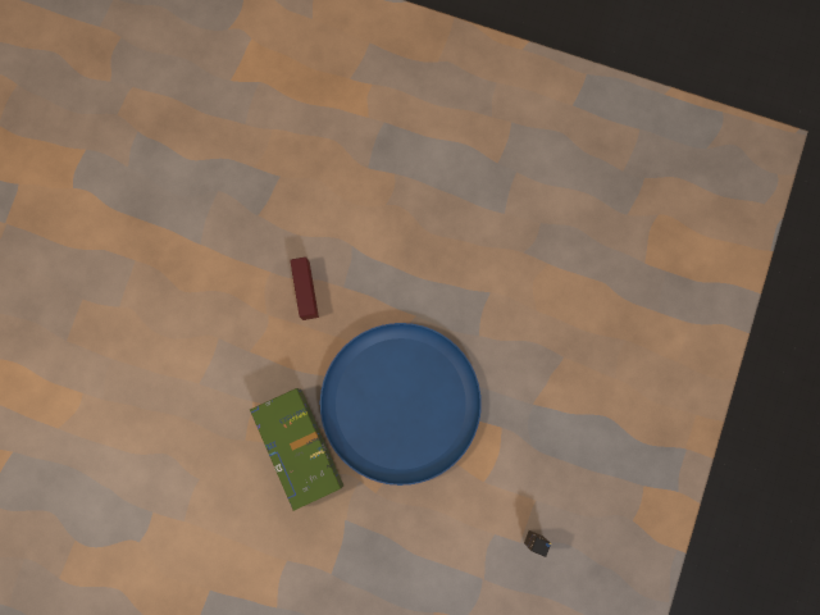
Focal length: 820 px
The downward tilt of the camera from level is 82°.
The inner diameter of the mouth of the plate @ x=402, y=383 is 16cm.
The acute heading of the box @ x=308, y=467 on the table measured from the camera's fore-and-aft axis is 25°.
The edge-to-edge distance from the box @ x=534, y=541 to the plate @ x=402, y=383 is 10cm.
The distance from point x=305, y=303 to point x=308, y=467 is 16cm.
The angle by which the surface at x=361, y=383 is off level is 0°.
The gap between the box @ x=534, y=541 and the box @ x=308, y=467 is 19cm.
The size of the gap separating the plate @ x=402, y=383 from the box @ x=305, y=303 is 4cm.
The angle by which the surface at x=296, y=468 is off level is 0°.
